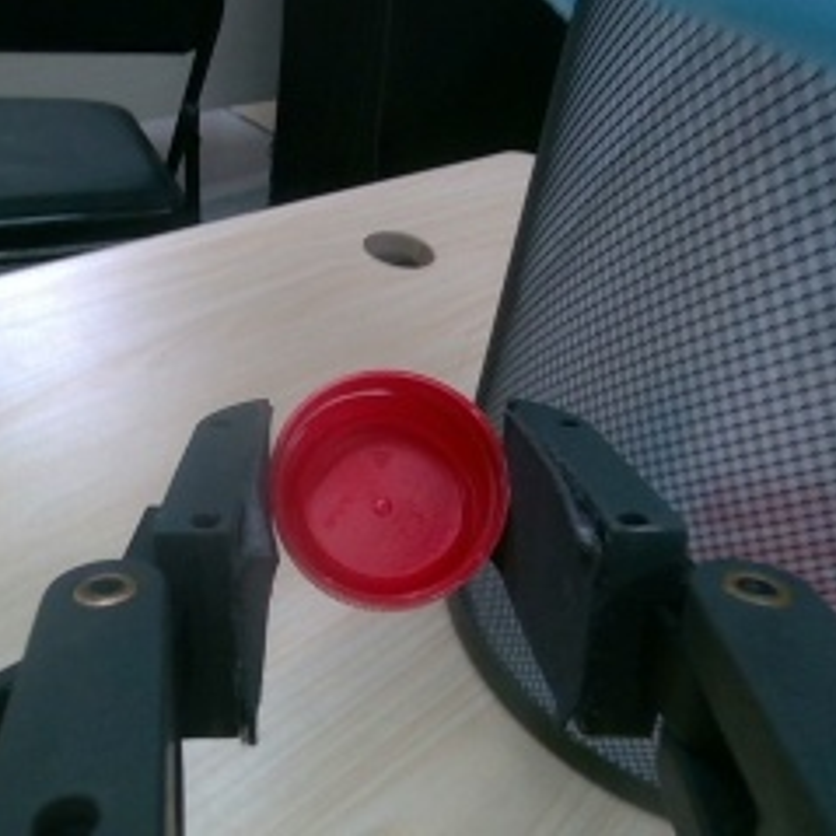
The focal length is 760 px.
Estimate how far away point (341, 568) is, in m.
0.091
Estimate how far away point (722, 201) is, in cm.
15.5
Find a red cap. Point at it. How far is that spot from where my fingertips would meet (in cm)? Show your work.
Where the fingertips would meet: pixel (380, 466), depth ≈ 11.4 cm
Red cap: pixel (386, 487), depth ≈ 9.6 cm
Ahead = object depth − fingertip depth = 9.6 − 11.4 = -1.8 cm
Right of the fingertips ≈ -0.1 cm
Down from the fingertips ≈ 0.2 cm
Straight-line distance = √(ahead² + right² + down²) = √((-1.8)² + (-0.1)² + 0.2²) = 1.8 cm
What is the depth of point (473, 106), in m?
1.653
